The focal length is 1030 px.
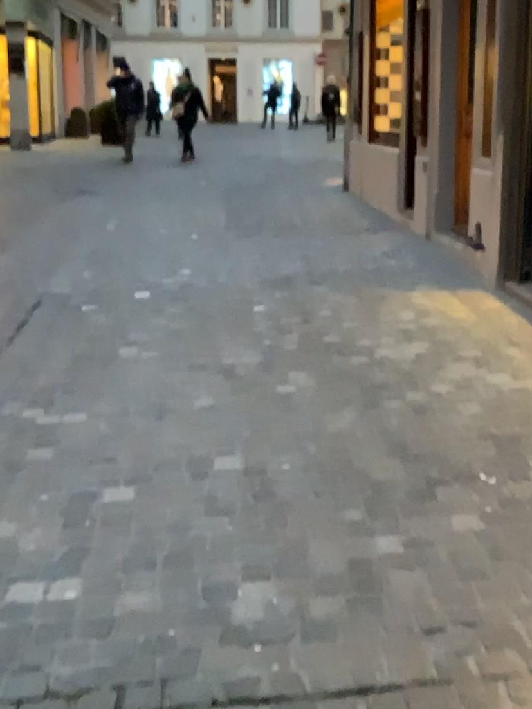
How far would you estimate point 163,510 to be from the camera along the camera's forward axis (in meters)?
3.20

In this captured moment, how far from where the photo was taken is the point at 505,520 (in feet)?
9.92

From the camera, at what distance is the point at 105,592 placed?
2.70 metres

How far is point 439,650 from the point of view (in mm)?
2363

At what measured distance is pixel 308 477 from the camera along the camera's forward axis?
3428 mm

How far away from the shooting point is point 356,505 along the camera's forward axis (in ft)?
10.4

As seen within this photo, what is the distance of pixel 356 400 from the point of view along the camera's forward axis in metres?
4.23

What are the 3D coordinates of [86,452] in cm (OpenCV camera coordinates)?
(-63, 34, 372)

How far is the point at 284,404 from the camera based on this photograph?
418 cm

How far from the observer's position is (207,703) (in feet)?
7.23
